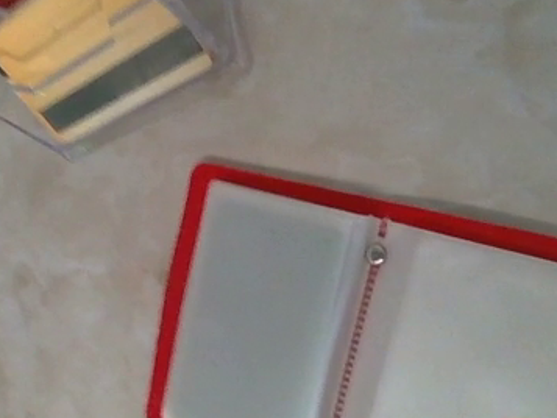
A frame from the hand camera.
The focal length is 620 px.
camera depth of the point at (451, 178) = 18.9 centimeters
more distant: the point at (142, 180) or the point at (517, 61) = the point at (142, 180)
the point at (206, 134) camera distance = 23.7 centimeters
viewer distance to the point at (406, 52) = 19.8 centimeters
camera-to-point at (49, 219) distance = 28.4 centimeters
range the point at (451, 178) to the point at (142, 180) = 12.5 centimeters
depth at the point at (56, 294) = 27.7 centimeters
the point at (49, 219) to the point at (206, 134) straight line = 10.0 centimeters
